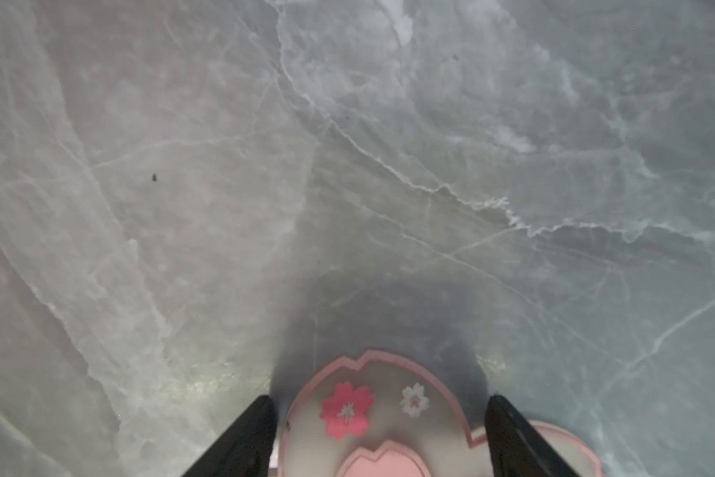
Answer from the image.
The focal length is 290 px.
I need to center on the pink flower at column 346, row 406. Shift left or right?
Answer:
To center on the pink flower at column 346, row 406, the arm must translate left.
